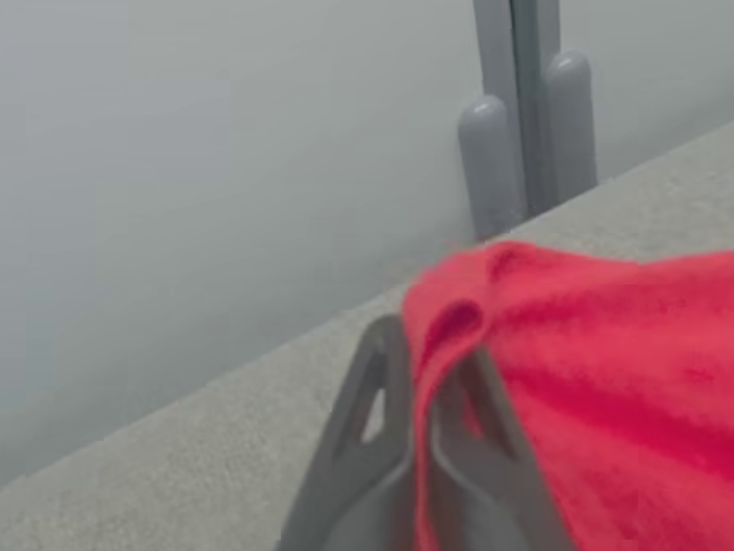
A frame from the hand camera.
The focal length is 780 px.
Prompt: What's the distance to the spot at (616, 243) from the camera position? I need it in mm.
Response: ~244 mm

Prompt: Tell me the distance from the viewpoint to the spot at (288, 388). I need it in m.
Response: ~0.232 m

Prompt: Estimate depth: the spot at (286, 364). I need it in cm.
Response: ~24.3 cm

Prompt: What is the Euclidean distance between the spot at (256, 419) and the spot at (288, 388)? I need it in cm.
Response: ~1.3 cm

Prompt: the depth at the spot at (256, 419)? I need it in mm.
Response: ~225 mm

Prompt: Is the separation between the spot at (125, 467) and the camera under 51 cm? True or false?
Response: true

